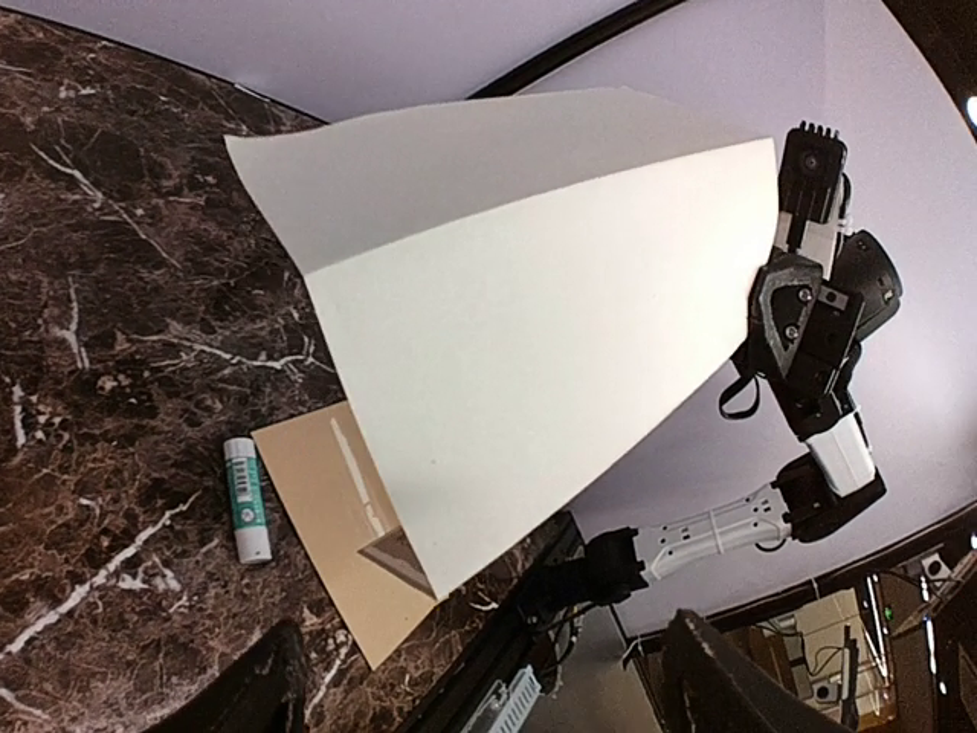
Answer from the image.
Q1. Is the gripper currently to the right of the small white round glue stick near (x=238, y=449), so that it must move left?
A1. Yes

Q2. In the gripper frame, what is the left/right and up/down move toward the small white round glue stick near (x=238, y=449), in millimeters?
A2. Left: 172 mm, down: 106 mm

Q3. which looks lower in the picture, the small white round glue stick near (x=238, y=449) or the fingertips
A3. The fingertips

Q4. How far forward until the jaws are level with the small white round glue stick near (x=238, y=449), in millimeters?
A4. About 229 mm

